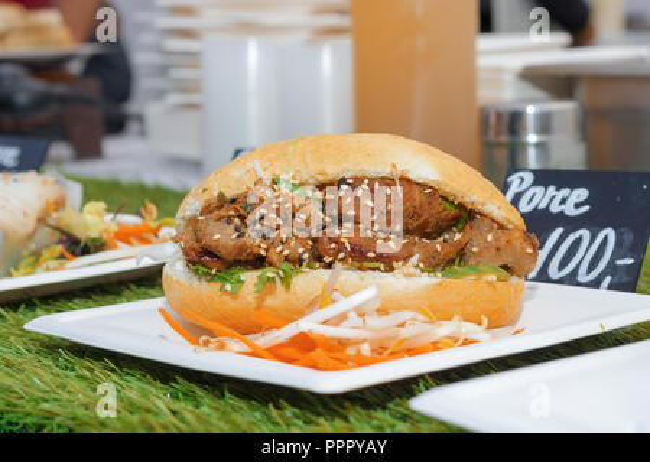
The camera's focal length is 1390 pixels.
Input: What is the true length of the metal container lid, not its size in pixels?
Output: About 6.3 cm
Input: Which one is more in the foreground, the burger bottom bun or the metal container lid?
Output: The burger bottom bun
Input: please estimate depth for the grilled meat filling
Output: About 58.2 cm
Input: What's the distance from my viewpoint to the sandwich at (345,238)?
Output: About 57.7 cm
Input: dist the metal container lid at (532,121) to the burger bottom bun at (347,283)?
Output: About 35.7 cm
